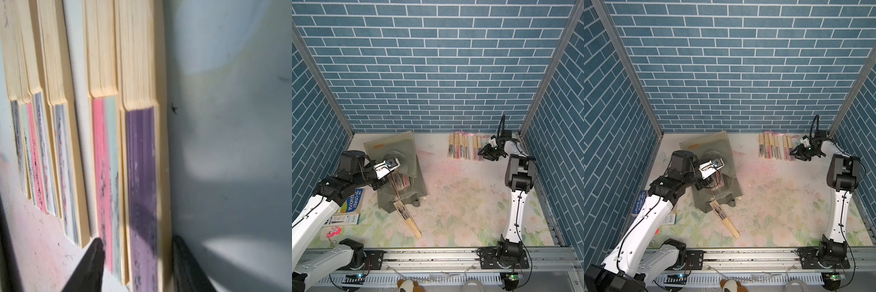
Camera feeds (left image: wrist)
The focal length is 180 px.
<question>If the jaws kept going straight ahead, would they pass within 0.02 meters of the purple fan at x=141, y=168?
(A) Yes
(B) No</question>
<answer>B</answer>
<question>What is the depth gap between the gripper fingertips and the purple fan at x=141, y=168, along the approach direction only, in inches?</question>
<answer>0.5 inches</answer>
